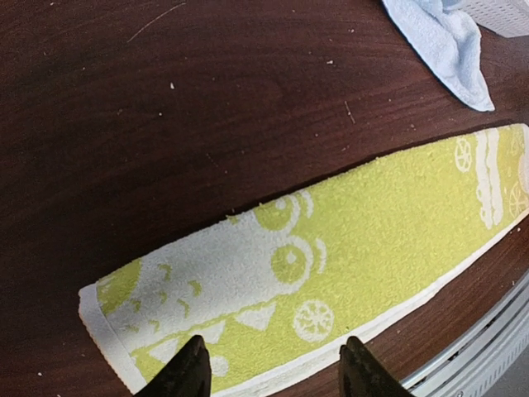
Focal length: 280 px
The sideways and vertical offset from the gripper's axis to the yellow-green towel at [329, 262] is 37 mm to the right and 23 mm down.
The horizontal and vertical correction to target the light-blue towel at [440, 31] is 172 mm to the right and 165 mm up.
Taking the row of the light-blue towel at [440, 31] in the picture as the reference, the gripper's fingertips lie below it.
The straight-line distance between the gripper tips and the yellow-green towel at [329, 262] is 98 mm.
